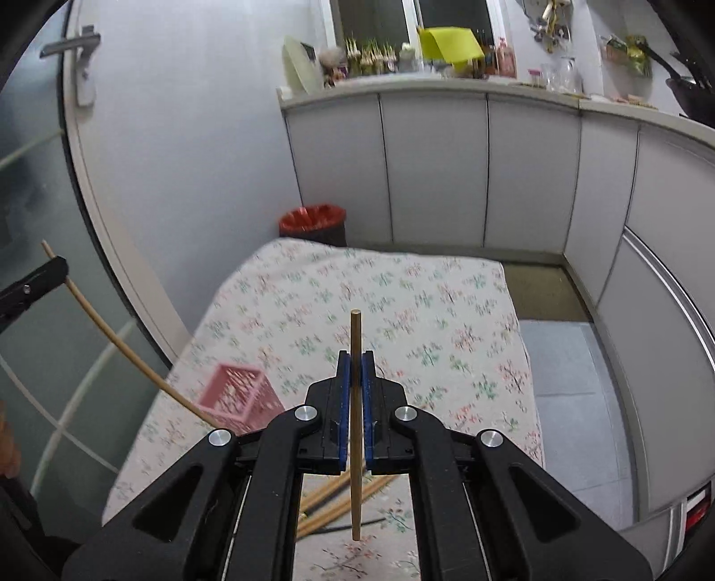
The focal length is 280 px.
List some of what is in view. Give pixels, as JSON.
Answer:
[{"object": "stick", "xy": [356, 424]}]

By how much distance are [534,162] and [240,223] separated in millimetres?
1086

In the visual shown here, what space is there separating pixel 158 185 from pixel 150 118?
0.176 m

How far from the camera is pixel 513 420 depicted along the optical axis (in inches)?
11.54

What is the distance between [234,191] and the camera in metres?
0.763

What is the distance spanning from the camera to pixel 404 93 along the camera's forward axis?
795 mm

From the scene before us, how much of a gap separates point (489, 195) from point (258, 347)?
0.973 meters

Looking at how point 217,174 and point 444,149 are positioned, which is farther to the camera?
point 444,149

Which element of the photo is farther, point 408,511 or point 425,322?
point 425,322

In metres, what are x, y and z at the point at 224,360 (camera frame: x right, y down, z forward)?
(-0.242, 0.124, 0.449)

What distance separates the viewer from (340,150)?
0.995 m

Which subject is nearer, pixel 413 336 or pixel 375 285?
pixel 413 336

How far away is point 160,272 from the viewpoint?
532 millimetres

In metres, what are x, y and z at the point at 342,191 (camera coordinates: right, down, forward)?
(-0.061, -0.419, 1.104)

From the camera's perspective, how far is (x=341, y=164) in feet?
3.385

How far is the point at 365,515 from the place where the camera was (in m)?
0.231

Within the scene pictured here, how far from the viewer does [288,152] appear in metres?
1.029

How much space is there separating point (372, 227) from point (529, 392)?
969 mm
